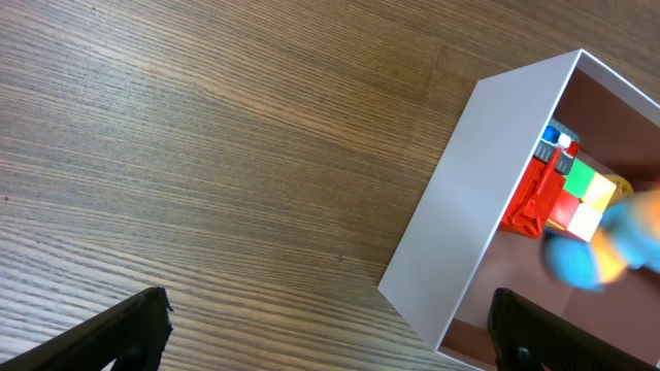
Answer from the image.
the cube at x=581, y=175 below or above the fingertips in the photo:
Above
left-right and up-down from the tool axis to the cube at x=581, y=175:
Right 18 centimeters, down 3 centimeters
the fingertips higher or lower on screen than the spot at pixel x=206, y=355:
Higher
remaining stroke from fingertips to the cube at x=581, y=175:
15 centimeters
